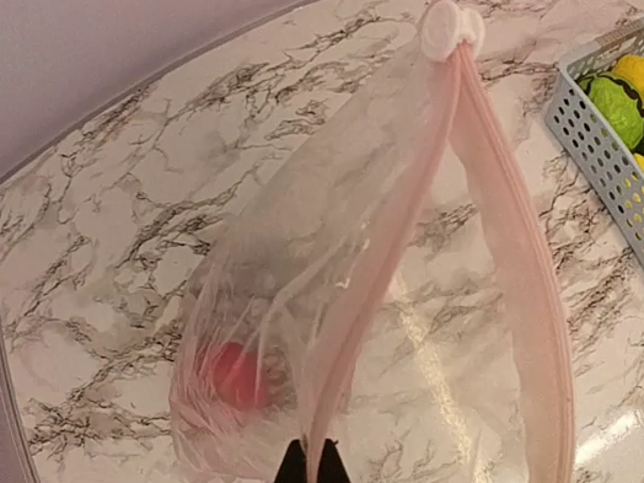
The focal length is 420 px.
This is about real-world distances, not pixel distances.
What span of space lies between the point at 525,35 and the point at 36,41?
559 millimetres

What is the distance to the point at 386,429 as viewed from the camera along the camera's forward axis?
317 mm

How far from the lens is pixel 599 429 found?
0.28 metres

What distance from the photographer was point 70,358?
377 millimetres

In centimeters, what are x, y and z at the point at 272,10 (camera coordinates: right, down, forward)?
(-6.1, -29.3, 46.9)

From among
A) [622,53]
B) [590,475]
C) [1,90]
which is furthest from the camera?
[1,90]

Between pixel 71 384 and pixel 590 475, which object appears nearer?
pixel 590 475

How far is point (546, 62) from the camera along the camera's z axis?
1.268ft

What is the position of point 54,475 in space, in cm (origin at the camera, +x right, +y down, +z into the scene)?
(-29.5, 26.1, 34.4)

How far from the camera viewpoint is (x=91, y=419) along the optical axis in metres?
0.35

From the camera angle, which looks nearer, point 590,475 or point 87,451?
point 590,475

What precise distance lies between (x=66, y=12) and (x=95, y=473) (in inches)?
19.44

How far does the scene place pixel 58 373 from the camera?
37.5 centimetres

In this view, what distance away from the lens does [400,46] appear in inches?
16.40

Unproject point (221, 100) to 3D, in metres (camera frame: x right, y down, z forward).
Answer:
(-0.110, -0.156, 0.432)

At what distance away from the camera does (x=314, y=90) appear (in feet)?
1.36

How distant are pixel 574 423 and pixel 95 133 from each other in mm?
603

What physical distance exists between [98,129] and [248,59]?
207mm

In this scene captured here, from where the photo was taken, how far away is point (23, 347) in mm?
390

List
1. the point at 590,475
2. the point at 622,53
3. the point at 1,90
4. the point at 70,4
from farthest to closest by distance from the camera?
the point at 1,90
the point at 70,4
the point at 622,53
the point at 590,475

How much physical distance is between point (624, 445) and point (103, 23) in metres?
0.69

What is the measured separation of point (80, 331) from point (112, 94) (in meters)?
0.30
